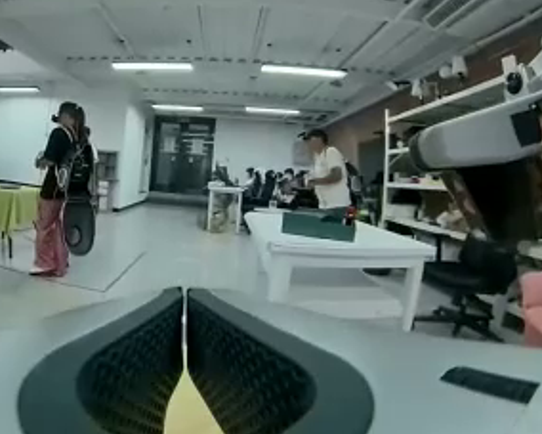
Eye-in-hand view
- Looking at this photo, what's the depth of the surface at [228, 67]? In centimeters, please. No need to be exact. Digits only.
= 442
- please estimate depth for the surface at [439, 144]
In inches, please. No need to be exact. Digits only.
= 7
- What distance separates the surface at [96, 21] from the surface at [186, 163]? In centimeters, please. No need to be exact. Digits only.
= 284
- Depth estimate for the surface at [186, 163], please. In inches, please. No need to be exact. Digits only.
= 195
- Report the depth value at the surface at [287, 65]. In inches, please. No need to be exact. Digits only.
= 154
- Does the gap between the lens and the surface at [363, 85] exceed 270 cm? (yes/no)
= Yes.
